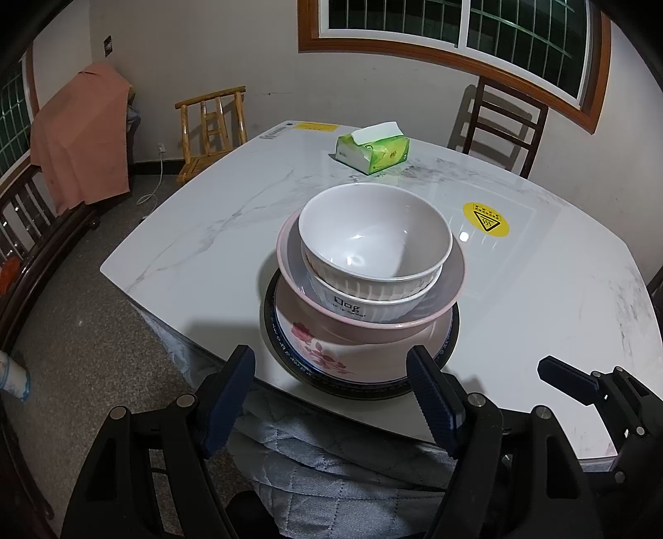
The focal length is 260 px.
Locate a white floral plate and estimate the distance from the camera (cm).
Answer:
(314, 348), 22.0 cm

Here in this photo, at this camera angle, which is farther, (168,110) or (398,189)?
(168,110)

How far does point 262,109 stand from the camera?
1.173 meters

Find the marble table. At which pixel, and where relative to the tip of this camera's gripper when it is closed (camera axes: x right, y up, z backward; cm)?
[206, 231], offset (-19.3, 11.4, -23.1)

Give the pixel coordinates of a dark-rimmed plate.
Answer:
[270,319]

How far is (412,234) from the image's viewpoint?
8.42 inches

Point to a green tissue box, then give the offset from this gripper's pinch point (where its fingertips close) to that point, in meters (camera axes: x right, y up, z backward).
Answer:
(372, 151), offset (0.079, 0.277, -0.297)

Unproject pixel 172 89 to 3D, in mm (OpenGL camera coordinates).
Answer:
(-1105, 1342, -1135)

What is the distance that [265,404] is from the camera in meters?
0.253

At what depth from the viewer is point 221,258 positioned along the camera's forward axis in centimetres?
32.4

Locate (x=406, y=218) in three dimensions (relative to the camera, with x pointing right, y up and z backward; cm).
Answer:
(6.9, 5.7, -21.6)

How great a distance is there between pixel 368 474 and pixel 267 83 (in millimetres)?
1567

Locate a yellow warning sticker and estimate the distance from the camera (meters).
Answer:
(485,220), 0.387 meters

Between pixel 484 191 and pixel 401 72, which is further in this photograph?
pixel 401 72

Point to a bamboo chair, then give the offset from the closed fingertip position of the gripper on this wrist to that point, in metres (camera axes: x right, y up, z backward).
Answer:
(241, 118), offset (-0.472, 0.902, -0.962)

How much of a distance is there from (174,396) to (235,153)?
0.814m

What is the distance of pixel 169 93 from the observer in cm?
116.0

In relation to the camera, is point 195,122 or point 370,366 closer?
point 370,366

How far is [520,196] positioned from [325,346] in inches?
22.99

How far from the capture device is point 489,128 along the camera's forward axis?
2.606 feet

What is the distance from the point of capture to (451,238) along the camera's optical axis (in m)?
0.168

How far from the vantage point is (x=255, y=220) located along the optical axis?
1.226ft

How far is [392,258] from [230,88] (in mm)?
1557
